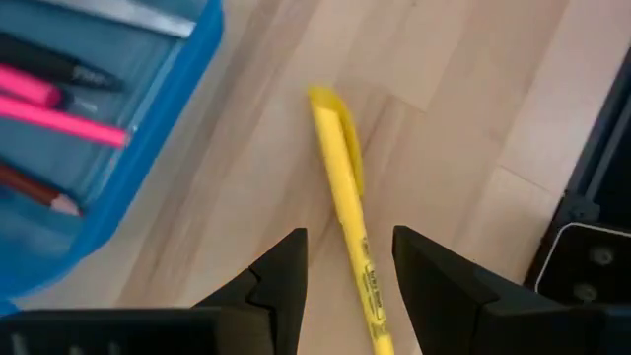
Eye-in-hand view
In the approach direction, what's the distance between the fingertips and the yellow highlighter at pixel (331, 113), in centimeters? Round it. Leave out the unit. 4
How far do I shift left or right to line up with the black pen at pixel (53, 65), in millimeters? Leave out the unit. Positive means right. -113
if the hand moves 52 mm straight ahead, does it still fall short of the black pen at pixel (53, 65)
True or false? false
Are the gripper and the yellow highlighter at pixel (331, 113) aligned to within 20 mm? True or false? false
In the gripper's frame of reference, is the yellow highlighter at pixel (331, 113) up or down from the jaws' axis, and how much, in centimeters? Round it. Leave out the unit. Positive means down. -4
